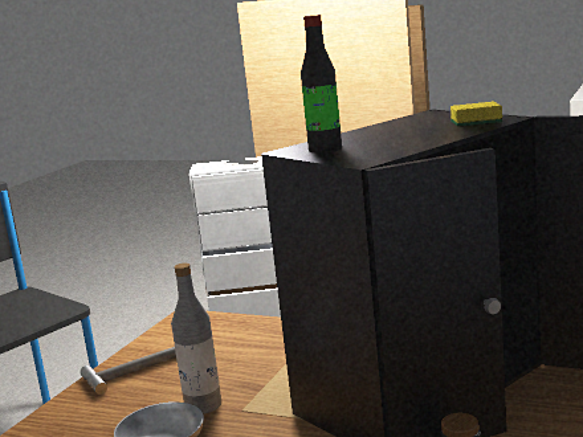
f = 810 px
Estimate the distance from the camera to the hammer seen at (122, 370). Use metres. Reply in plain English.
Depth: 1.83 metres.
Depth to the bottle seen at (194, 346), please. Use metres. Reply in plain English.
Maybe 1.59 metres.
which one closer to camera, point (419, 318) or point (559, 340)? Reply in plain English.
Looks like point (419, 318).
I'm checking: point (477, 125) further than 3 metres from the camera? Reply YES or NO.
NO.
